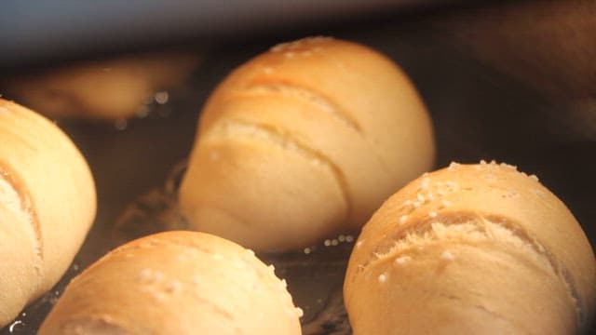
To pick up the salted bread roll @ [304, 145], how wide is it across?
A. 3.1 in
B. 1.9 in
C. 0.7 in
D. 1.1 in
A
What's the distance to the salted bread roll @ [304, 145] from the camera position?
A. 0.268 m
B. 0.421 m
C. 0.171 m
B
